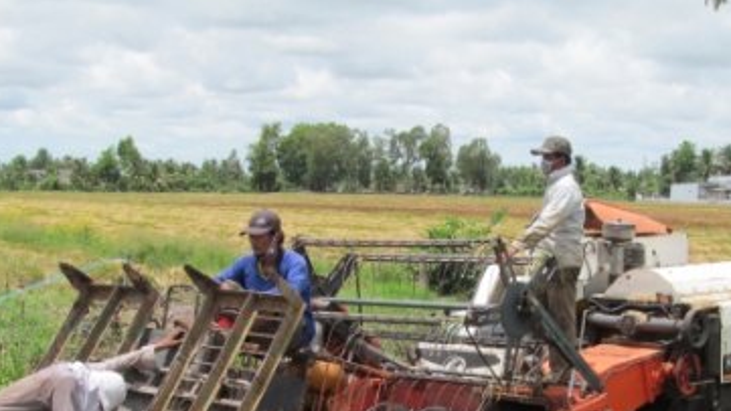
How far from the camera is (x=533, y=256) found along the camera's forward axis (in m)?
8.63

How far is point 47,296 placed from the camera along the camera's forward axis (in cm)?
1704

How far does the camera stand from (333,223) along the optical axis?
51624 mm

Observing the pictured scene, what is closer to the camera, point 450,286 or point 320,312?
point 320,312

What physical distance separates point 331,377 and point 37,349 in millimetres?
7160

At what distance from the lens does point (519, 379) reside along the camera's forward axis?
7244 millimetres

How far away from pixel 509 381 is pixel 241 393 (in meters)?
1.85

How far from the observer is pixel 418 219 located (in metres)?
57.4

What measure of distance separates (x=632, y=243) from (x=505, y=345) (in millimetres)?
2708

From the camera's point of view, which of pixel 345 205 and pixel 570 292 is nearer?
pixel 570 292

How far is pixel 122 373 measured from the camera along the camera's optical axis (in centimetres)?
665

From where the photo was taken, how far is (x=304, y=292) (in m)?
6.80

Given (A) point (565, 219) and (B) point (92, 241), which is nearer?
(A) point (565, 219)

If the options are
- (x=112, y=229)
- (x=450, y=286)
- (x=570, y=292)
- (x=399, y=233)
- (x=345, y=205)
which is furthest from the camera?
(x=345, y=205)

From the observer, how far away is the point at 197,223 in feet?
164

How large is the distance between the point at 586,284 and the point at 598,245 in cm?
45

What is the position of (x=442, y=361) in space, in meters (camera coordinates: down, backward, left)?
(1.19, -8.13, -0.59)

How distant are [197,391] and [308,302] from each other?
0.97 meters

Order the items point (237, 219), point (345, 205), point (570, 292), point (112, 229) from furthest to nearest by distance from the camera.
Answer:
point (345, 205) → point (237, 219) → point (112, 229) → point (570, 292)

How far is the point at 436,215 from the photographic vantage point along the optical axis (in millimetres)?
62370

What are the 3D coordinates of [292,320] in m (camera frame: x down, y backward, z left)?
(0.66, -6.16, 0.42)

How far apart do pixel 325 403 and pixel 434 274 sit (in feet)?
36.3

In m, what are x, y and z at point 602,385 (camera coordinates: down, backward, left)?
(1.20, -7.05, -1.58)
